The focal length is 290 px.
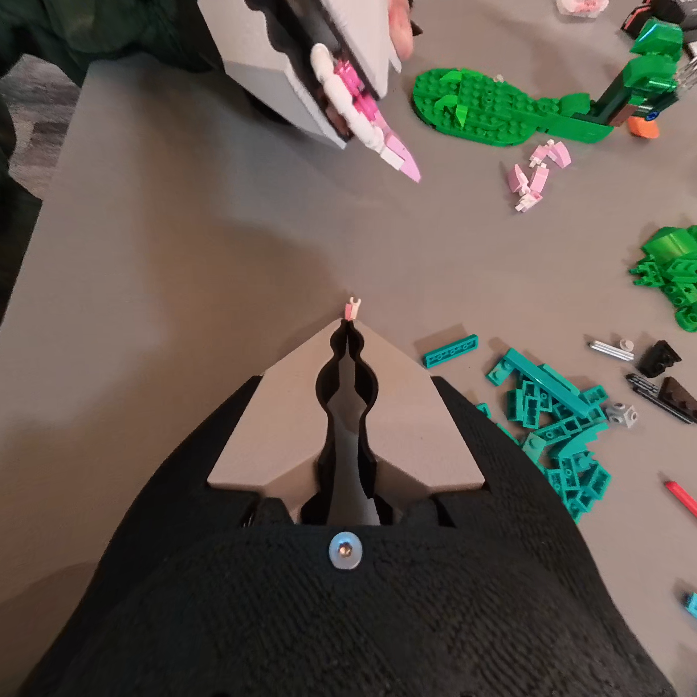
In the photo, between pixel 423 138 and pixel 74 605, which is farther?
pixel 423 138

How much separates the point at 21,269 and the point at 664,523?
36.2 centimetres

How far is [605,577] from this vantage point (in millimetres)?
137

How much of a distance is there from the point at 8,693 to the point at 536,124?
0.41 metres

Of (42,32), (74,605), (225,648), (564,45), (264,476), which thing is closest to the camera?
(225,648)

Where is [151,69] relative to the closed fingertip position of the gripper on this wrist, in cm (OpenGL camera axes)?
(-14.2, 18.7, -5.7)

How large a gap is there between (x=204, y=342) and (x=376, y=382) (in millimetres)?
108

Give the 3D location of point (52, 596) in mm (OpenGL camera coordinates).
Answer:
(-123, -103, -122)

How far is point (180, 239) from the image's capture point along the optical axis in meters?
0.17

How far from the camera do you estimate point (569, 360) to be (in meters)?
0.17

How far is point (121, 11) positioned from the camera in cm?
17.6

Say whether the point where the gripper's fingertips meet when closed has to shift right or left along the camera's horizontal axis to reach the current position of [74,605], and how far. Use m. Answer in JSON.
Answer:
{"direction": "left", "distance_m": 0.113}

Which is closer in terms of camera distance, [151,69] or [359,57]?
[359,57]

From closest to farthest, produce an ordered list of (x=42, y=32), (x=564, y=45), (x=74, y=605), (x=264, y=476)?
(x=264, y=476) < (x=74, y=605) < (x=42, y=32) < (x=564, y=45)

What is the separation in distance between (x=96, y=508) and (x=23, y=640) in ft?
0.16

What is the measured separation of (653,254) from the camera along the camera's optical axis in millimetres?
190

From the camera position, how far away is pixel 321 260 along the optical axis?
0.577 ft

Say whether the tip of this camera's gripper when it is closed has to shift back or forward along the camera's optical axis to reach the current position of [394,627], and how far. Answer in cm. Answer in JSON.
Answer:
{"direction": "back", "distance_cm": 11.1}

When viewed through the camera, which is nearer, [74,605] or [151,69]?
[74,605]

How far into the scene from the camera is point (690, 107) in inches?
9.34

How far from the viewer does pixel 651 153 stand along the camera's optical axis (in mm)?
219

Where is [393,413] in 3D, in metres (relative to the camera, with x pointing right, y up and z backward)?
(0.013, -0.018, -0.082)

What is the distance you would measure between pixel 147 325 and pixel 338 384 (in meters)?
0.12

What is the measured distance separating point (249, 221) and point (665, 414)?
10.35 inches

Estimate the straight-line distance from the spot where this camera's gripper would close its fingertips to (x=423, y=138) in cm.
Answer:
15.7

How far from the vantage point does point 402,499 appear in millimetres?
69

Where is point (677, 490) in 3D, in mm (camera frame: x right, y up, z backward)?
(164, -71, -146)
